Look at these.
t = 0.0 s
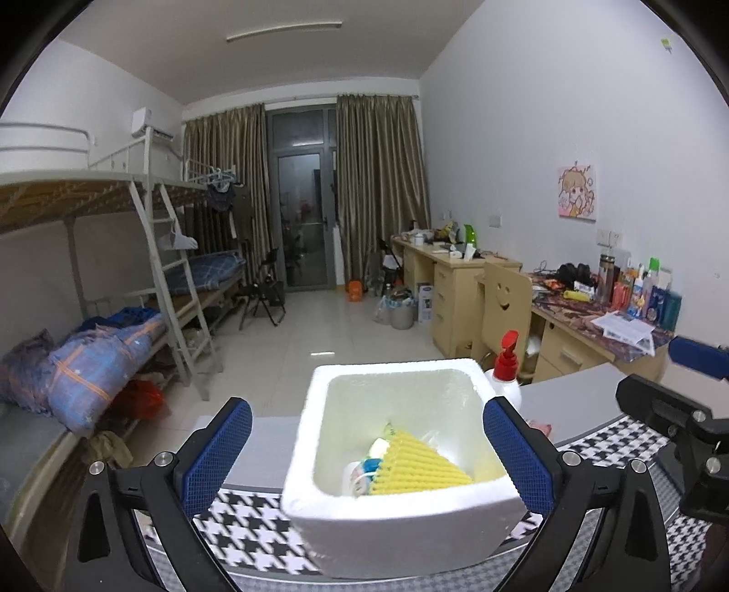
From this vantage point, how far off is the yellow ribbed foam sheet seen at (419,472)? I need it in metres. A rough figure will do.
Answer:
about 0.2 m
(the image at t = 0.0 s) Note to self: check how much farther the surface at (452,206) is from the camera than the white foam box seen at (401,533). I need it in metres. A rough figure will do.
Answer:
about 2.7 m
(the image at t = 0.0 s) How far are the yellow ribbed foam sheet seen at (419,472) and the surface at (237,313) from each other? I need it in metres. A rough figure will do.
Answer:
about 3.3 m
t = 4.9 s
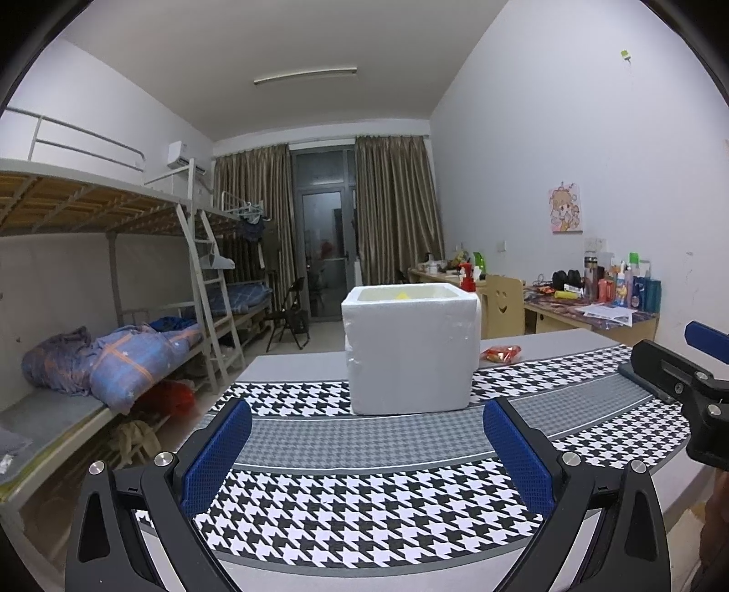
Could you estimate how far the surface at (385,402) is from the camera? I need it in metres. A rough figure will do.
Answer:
about 0.4 m
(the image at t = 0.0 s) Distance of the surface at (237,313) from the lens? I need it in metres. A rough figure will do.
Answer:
about 3.1 m
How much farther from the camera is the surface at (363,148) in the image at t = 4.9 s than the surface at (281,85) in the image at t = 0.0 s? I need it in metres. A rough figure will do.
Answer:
0.8 m
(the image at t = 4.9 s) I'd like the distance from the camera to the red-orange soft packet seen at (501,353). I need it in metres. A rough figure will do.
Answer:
about 0.5 m
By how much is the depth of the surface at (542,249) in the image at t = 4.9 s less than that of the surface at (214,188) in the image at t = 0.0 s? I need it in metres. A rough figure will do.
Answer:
0.6 m
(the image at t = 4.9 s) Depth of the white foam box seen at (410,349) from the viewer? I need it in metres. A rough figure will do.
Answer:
about 0.4 m
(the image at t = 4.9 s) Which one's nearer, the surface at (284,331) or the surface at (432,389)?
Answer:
the surface at (432,389)
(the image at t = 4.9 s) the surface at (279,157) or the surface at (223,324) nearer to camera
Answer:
the surface at (223,324)
